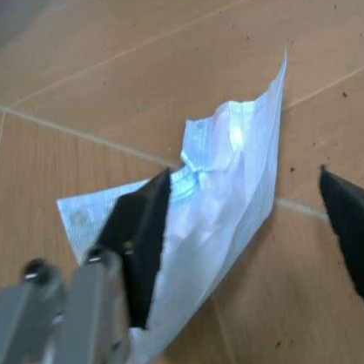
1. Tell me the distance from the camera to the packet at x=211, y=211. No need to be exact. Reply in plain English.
The scene depth at the packet at x=211, y=211 is 19 cm.
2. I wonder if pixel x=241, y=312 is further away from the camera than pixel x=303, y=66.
no
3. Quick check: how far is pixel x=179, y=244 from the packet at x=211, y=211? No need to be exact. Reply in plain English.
A straight line from pixel x=179, y=244 to the packet at x=211, y=211 would be 3 cm long.
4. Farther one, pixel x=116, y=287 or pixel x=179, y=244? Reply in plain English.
Measured from the camera, the farther of pixel x=116, y=287 and pixel x=179, y=244 is pixel x=179, y=244.
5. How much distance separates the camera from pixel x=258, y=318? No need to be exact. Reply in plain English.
From the viewpoint of this photo, pixel x=258, y=318 is 15 cm away.
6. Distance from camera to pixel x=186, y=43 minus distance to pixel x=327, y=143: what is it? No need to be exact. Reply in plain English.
Along the viewing axis, pixel x=186, y=43 lies beyond pixel x=327, y=143 by 11 cm.
